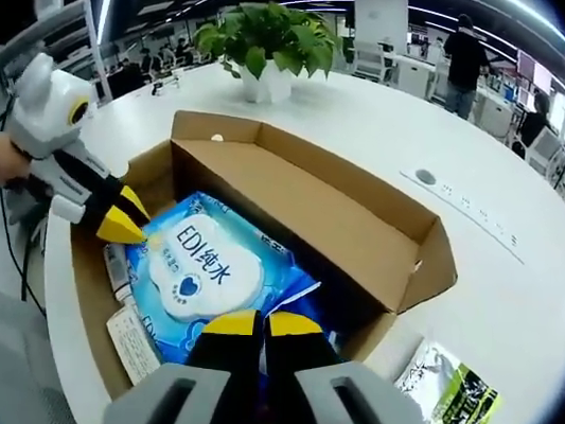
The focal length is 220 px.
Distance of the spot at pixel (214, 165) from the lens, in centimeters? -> around 20.6 centimeters
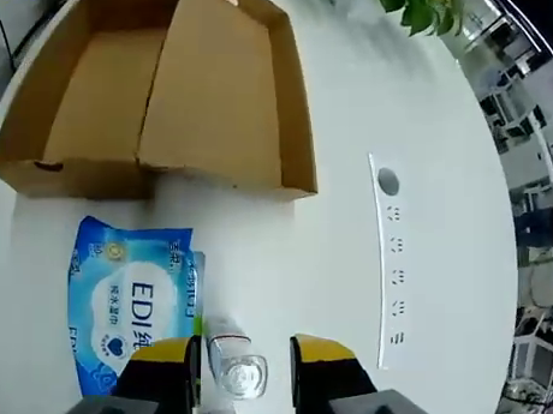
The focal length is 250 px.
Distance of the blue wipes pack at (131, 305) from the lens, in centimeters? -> around 16.7 centimeters
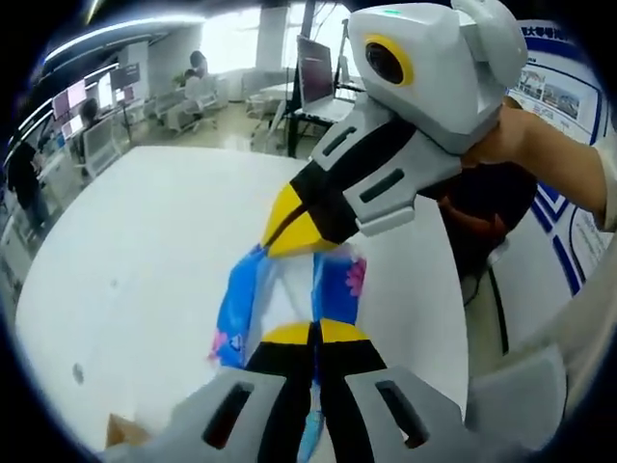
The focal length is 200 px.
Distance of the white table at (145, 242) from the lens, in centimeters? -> around 28.4 centimeters
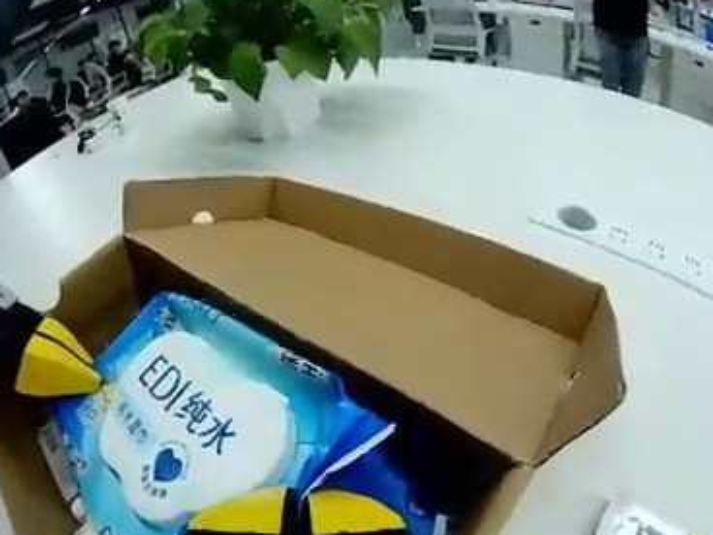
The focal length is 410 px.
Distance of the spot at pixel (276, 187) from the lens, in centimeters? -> around 37.6 centimeters
